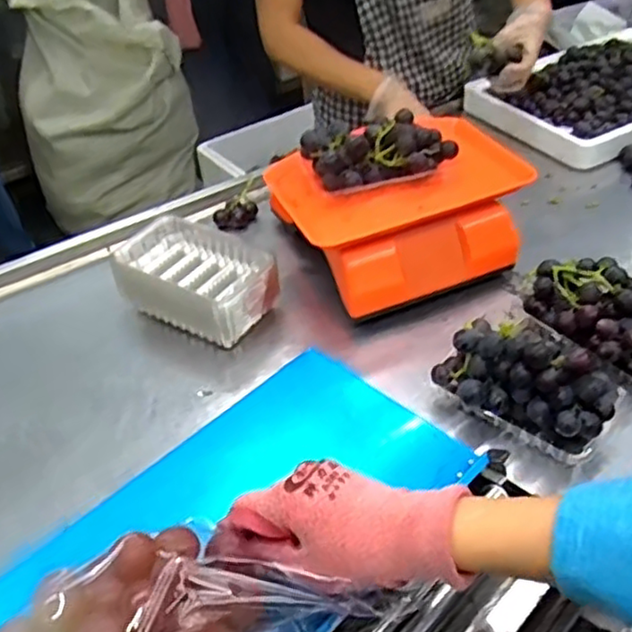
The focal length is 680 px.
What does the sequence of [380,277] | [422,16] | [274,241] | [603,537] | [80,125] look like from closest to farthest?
1. [603,537]
2. [380,277]
3. [274,241]
4. [422,16]
5. [80,125]

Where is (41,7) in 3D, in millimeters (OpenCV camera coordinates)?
(-905, -1017, 2230)

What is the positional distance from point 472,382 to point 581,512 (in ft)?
1.20

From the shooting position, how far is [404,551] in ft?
1.12

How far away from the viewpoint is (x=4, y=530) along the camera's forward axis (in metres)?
0.65

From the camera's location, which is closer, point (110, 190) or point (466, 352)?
point (466, 352)

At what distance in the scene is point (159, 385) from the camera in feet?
2.59

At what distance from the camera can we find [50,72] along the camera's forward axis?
2.30 metres

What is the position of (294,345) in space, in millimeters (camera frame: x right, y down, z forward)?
(-27, 36, 831)

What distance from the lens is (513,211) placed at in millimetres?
1101

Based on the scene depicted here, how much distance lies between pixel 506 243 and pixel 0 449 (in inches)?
25.38

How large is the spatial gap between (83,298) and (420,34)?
741 mm

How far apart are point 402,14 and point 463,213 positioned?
1.627 ft

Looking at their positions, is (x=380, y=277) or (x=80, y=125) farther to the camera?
(x=80, y=125)

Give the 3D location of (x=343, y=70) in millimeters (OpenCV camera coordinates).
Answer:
(47, -426, 1171)

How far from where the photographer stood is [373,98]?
1.16 metres

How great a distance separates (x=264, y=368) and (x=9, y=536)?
1.029ft

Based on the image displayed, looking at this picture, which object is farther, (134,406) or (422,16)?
(422,16)

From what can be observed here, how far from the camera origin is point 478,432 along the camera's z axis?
2.329 feet

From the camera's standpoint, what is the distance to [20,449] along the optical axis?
2.366 feet

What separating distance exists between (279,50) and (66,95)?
139.9 centimetres

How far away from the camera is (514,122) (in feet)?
3.96

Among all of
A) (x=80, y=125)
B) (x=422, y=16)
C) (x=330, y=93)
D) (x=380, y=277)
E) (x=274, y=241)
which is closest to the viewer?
(x=380, y=277)
